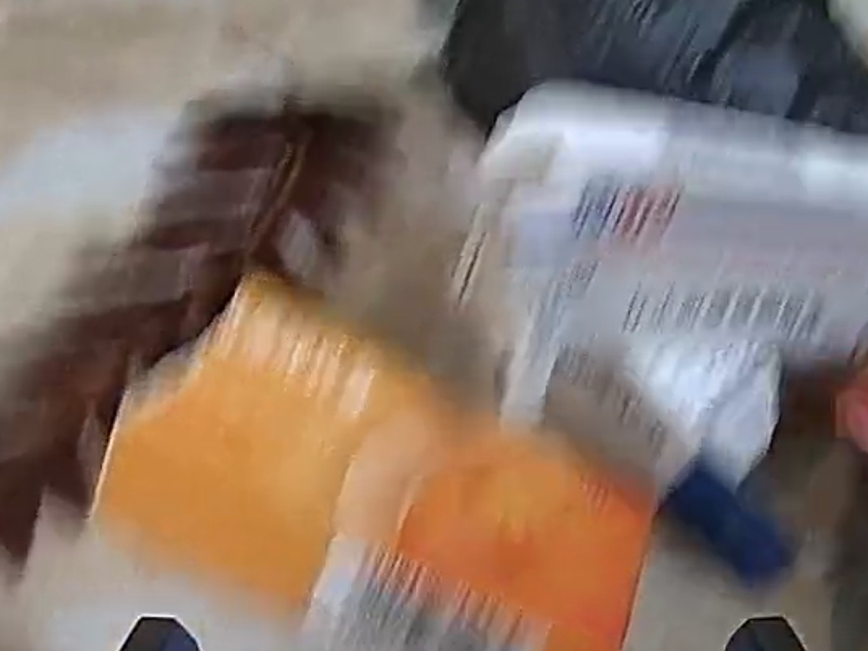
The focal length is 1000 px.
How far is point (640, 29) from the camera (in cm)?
20.2
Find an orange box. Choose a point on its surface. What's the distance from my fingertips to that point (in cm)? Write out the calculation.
Where the fingertips would meet: at (464, 636), depth ~ 13.1 cm
Orange box: at (292, 462), depth ~ 18.0 cm
Ahead = object depth - fingertip depth = 18.0 - 13.1 = 4.9 cm
Right of the fingertips ~ -3.1 cm
Down from the fingertips ~ -1.9 cm
Distance = sqrt(ahead**2 + right**2 + down**2) = sqrt(4.9**2 + (-3.1)**2 + (-1.9)**2) = 6.1 cm
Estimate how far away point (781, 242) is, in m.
0.20
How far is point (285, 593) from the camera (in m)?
0.18
